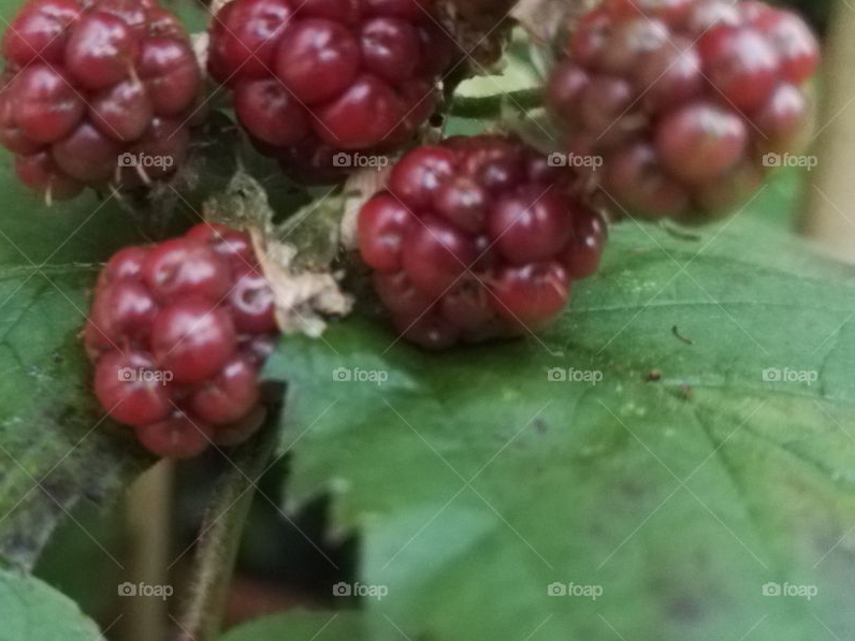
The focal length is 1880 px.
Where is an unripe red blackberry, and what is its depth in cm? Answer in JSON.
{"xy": [682, 93], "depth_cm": 11.2}
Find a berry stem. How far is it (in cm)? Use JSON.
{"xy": [219, 553], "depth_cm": 13.8}
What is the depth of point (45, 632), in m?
0.134
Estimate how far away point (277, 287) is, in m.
0.126
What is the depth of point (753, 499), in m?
0.123
